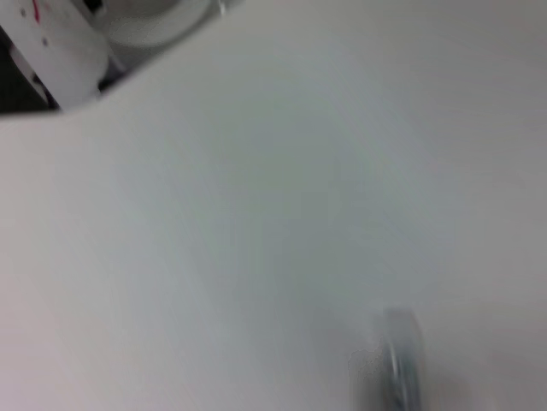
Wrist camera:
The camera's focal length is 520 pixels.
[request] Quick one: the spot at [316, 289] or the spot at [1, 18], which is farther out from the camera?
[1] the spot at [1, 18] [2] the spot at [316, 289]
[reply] 1
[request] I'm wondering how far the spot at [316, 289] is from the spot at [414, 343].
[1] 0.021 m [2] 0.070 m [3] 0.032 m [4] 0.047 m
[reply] 4
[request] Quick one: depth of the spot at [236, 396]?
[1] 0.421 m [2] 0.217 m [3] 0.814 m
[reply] 2
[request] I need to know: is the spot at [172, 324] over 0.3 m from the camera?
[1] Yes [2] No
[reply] 2
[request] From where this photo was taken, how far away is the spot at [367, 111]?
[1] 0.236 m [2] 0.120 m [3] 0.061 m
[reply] 1
